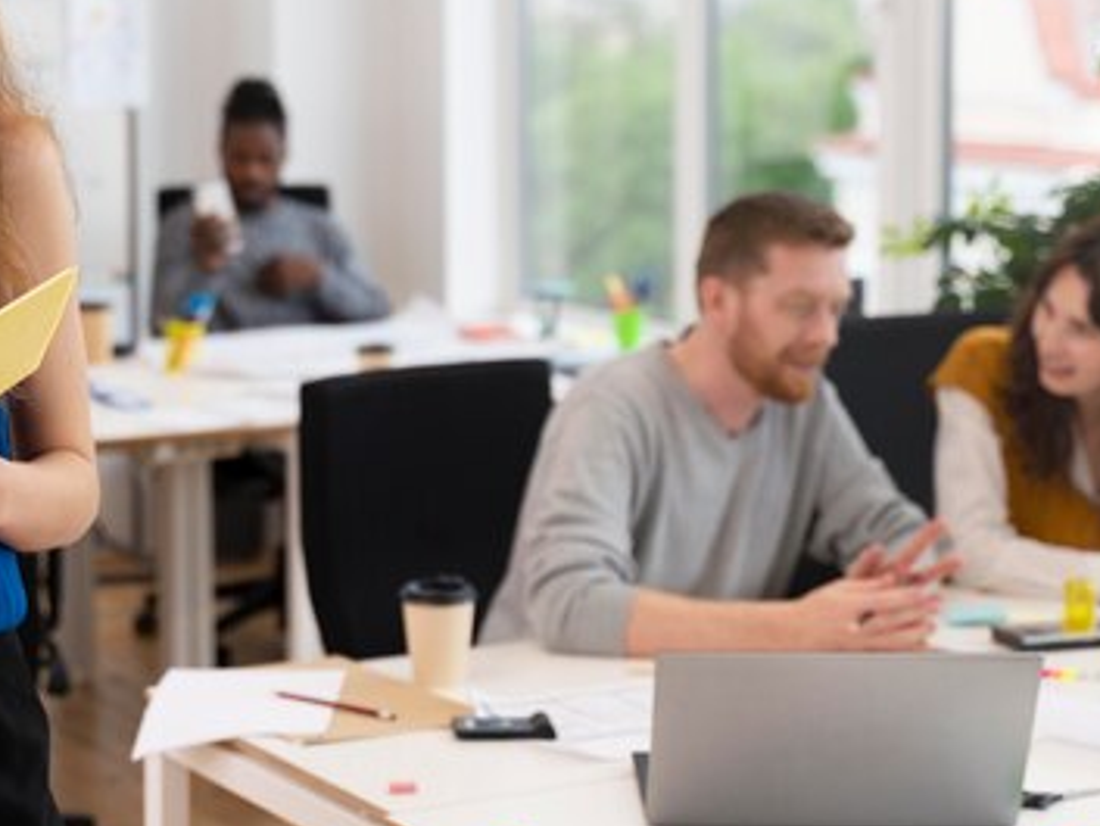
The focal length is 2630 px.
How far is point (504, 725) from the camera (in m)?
2.721
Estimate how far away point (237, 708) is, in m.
2.793
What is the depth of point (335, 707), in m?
2.801
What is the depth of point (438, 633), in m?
2.922
